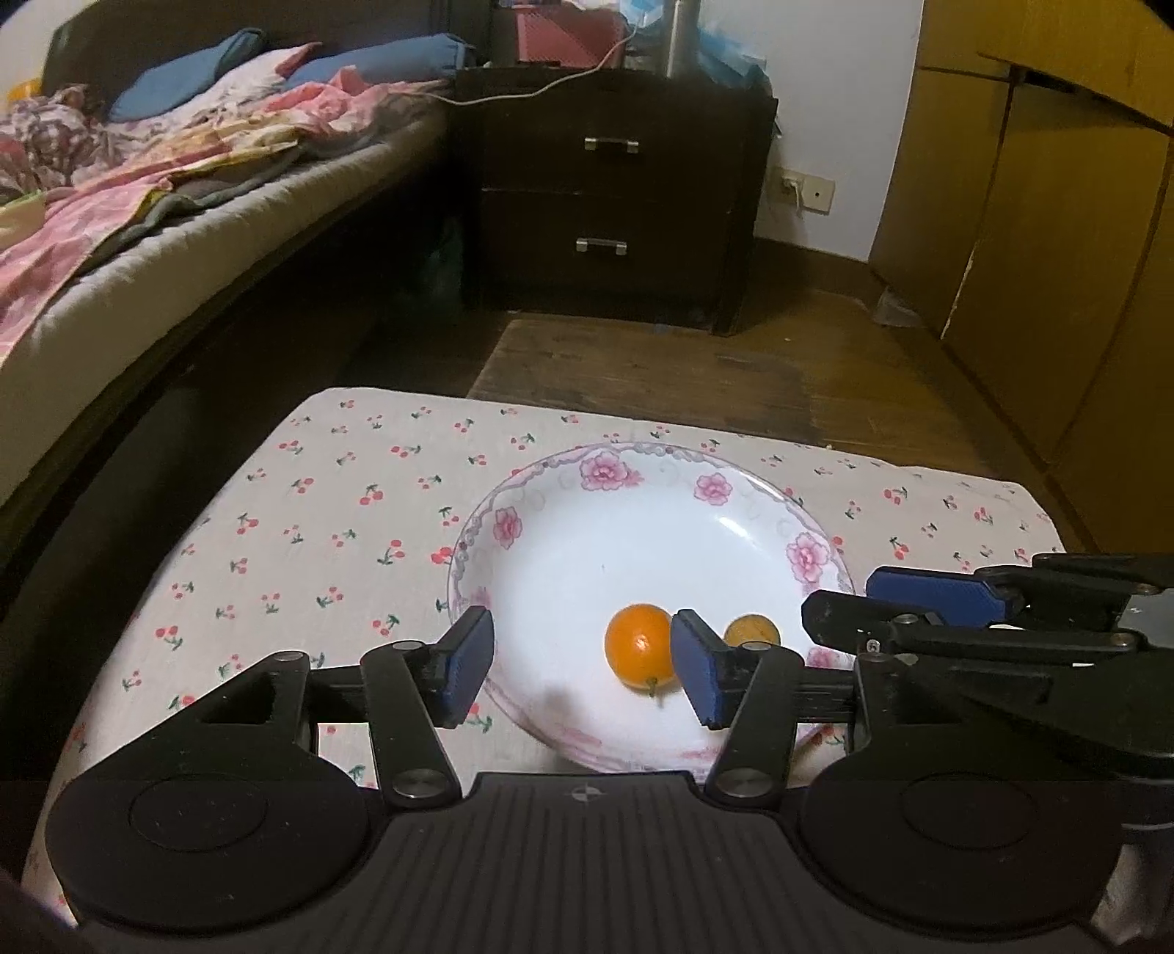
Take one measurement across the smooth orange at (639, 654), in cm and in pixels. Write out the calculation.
True span ≈ 3.5 cm
Edge pixels: (635, 605), (642, 690)
Apparent span = √((642 − 635)² + (690 − 605)²) = 85 px
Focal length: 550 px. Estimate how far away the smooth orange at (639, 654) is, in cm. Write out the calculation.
Distance = focal length × true span / apparent span = 550 × 3.5 / 85 = 22.6 cm
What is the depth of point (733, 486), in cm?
29.4
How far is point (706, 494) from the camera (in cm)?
29.8
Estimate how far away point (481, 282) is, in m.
1.002
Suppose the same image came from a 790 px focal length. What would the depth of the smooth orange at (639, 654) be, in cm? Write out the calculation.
Distance = focal length × true span / apparent span = 790 × 3.5 / 85 = 32.5 cm
